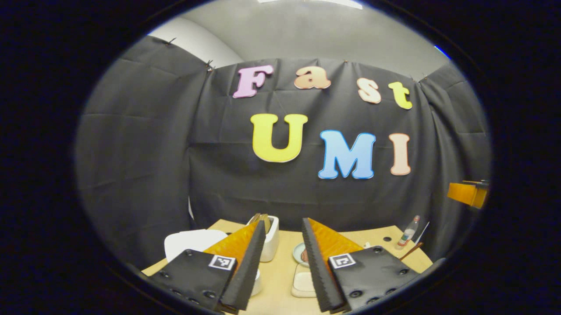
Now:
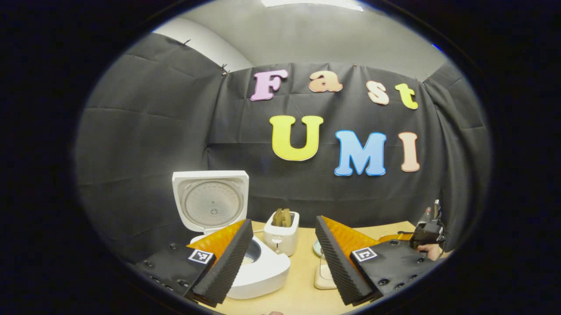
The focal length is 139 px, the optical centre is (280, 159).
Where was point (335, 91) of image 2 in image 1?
[322, 88]
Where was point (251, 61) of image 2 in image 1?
[242, 56]
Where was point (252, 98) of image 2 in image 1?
[235, 95]
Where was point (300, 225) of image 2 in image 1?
[282, 229]
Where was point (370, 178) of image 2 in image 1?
[356, 182]
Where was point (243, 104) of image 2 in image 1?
[225, 102]
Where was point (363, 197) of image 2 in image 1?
[348, 201]
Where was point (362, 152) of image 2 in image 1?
[349, 153]
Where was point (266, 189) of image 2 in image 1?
[248, 191]
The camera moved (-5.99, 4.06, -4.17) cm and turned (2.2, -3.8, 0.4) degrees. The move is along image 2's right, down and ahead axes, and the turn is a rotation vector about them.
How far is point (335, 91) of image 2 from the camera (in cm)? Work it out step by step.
Match in image 1: (322, 88)
Lens distortion: too large to triangulate
Depth ≈ 80.7 cm
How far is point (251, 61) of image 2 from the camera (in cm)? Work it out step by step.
Match in image 1: (242, 56)
Lens distortion: too large to triangulate
Depth ≈ 213.9 cm
